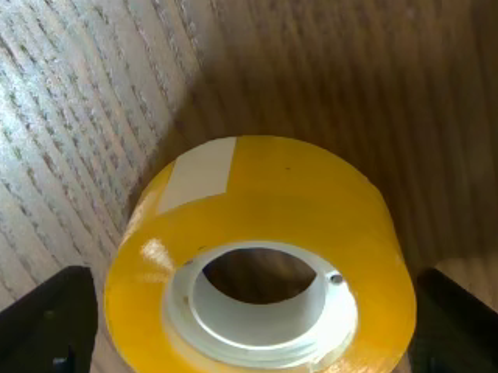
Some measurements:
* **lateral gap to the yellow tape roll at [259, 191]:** right 3 mm
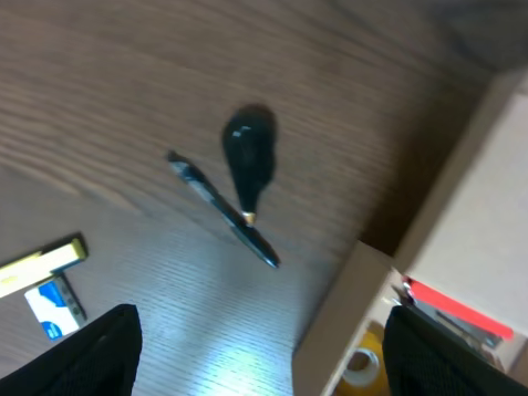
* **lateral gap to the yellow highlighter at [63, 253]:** left 179 mm
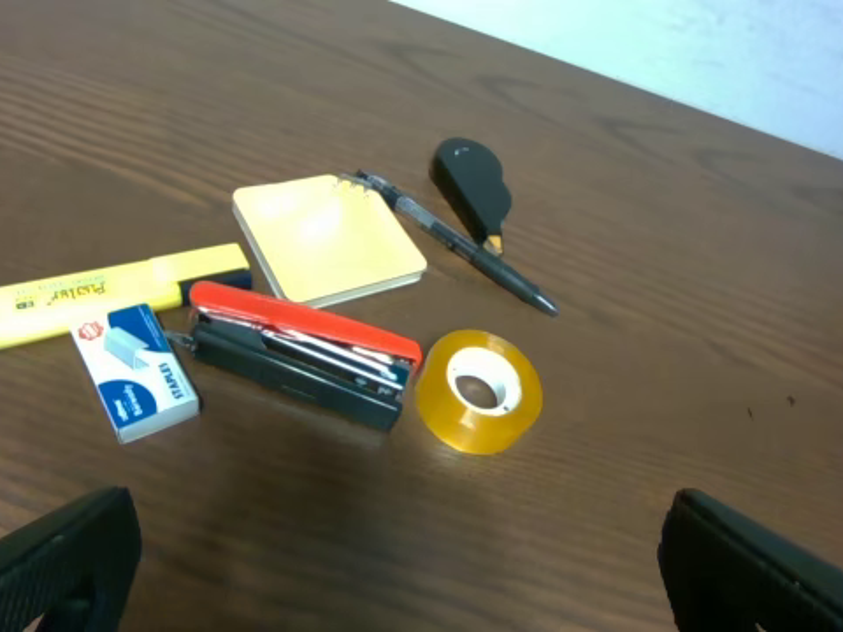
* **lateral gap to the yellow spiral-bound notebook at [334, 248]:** left 31 mm
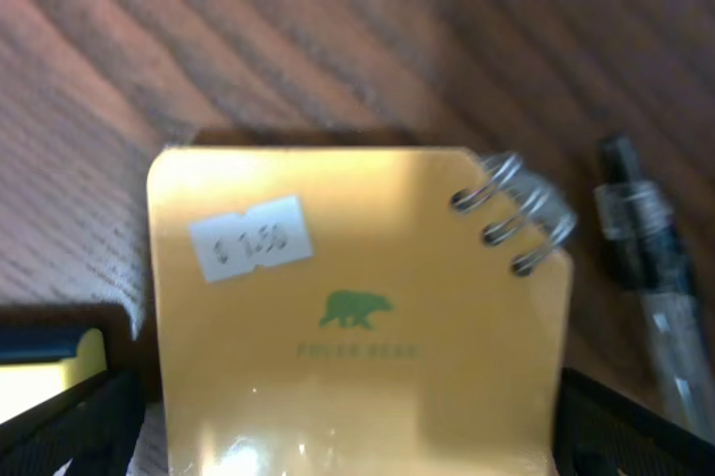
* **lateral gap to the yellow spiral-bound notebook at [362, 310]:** right 5 mm
